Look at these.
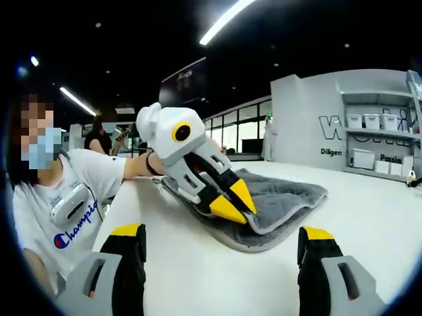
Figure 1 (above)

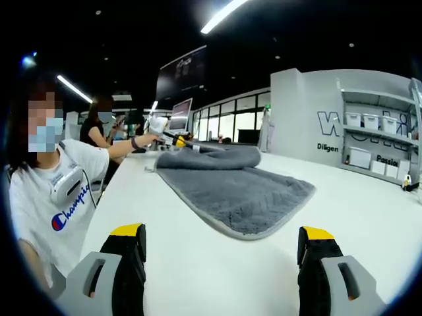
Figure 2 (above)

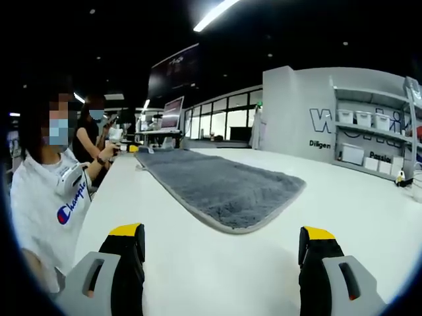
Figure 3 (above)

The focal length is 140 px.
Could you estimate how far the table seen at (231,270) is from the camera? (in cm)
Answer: about 9.1 centimetres
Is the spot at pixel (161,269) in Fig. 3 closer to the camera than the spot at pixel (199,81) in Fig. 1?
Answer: yes
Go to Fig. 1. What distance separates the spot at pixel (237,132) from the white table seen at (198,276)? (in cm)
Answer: about 512.7 centimetres
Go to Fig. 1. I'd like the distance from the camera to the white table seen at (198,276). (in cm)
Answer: about 9.6 centimetres
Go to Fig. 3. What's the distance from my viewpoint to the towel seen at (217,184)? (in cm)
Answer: about 28.2 centimetres
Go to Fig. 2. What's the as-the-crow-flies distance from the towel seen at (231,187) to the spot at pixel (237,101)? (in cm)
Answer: about 502.1 centimetres
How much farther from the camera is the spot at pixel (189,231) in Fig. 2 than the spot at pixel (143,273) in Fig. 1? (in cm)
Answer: 8.6 centimetres
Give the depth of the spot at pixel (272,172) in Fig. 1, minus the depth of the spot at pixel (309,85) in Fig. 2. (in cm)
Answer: -143.3 centimetres
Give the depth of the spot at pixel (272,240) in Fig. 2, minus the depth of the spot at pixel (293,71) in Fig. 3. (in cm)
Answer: -212.0 centimetres
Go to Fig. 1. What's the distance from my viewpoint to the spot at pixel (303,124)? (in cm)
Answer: about 241.2 centimetres
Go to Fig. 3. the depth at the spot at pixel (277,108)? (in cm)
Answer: about 265.6 centimetres
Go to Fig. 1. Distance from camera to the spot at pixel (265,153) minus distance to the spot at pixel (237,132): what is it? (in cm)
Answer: about -220.3 centimetres
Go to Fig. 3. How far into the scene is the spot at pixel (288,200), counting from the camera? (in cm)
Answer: about 22.4 centimetres
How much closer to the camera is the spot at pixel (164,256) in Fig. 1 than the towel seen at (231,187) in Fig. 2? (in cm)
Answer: 17.0 centimetres
